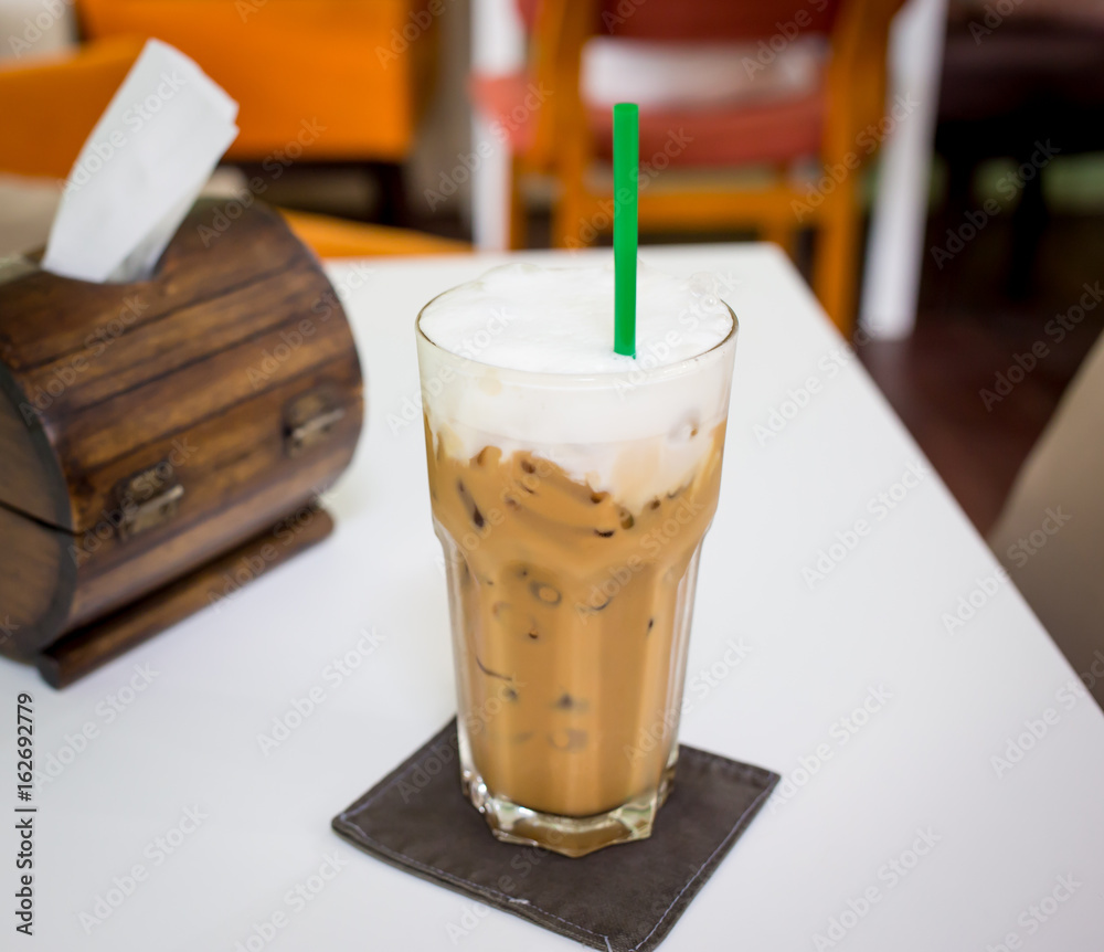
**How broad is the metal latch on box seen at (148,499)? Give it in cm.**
1.8 cm

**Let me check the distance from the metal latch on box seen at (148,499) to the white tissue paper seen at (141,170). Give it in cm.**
10.1 cm

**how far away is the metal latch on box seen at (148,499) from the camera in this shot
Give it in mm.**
512 mm

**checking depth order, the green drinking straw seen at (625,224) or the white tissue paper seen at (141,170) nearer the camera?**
the green drinking straw

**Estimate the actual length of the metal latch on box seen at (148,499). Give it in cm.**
2.6 cm

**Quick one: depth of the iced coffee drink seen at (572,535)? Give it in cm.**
42.9 cm

